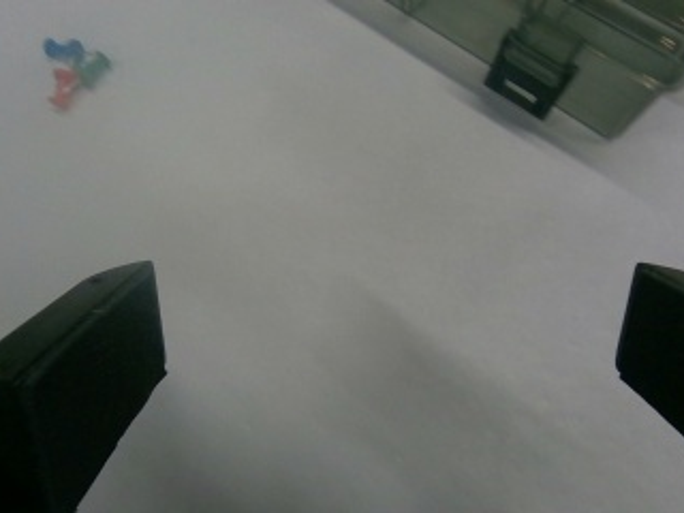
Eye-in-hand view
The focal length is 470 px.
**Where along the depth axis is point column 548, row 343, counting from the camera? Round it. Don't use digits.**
Six inches

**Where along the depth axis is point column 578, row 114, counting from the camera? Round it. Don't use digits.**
Seven inches

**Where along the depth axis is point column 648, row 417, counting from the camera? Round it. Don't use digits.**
Five inches

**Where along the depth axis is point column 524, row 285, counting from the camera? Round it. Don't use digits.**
Six inches

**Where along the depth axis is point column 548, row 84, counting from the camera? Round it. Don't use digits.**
Six inches

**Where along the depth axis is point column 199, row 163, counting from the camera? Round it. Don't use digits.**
Seven inches

